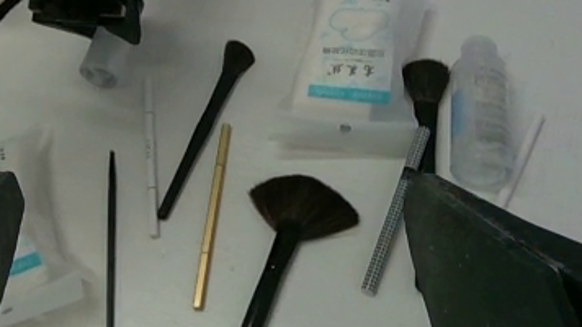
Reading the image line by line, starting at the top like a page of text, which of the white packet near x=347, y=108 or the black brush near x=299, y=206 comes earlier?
the white packet
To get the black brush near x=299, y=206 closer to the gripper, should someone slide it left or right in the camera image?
left
